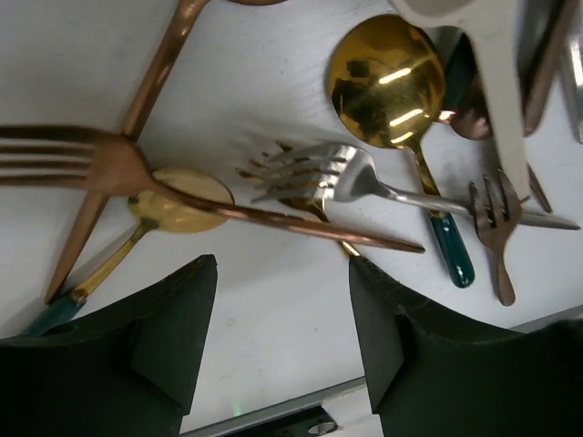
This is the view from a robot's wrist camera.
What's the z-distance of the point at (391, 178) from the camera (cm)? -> 16.7 centimeters
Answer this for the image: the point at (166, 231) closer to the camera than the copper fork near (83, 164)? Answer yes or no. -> no
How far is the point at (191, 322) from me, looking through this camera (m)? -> 0.115 meters
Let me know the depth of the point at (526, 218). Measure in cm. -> 20.8 centimeters
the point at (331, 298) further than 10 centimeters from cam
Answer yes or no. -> yes
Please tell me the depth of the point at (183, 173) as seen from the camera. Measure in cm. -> 13.6 centimeters
